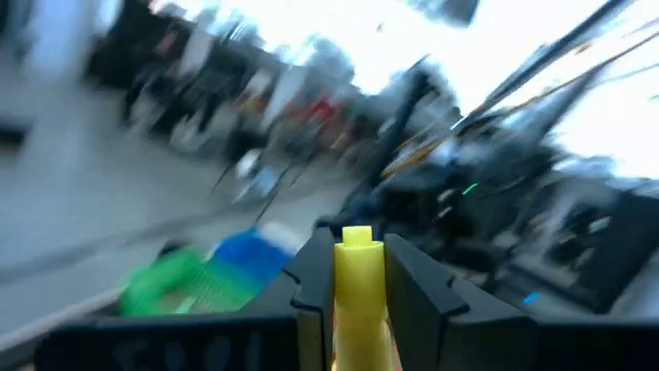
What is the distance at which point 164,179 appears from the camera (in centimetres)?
296.3

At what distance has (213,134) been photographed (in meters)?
4.15

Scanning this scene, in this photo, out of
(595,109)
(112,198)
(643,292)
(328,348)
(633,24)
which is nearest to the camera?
(328,348)

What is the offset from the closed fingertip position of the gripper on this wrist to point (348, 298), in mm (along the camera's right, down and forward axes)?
(-6, 10, -21)

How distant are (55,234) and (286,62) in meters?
3.22

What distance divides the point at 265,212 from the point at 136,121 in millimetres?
2127

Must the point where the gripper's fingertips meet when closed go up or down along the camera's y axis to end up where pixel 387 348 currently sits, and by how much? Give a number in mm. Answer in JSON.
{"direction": "down", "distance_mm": 24}

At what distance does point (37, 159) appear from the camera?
237.0 cm

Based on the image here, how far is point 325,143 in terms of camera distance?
449.7cm

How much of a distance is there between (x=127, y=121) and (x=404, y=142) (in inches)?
156.34

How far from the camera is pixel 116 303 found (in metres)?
0.36

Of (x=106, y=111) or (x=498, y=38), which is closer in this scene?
(x=498, y=38)

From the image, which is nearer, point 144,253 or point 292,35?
point 144,253

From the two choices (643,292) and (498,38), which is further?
(498,38)

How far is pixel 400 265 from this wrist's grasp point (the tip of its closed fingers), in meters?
0.03

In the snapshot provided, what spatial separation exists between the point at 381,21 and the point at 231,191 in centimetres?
287.8

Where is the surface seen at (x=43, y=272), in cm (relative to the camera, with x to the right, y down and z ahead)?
(-129.5, 37.7, 148.0)

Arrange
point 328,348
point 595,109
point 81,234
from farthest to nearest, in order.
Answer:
point 595,109 > point 81,234 > point 328,348

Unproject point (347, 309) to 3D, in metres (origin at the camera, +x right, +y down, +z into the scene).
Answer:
(0.004, 0.032, 0.088)

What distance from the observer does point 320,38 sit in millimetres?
4230

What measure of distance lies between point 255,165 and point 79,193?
142.4 cm

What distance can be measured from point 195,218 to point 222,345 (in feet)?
8.88

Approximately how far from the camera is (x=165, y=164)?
130.89 inches

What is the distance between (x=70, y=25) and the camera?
3898mm

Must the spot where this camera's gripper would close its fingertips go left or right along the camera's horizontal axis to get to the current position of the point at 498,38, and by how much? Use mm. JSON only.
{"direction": "right", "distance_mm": 1806}

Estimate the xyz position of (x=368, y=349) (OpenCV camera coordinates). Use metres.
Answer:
(0.010, 0.043, 0.089)

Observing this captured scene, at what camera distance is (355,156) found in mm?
4596
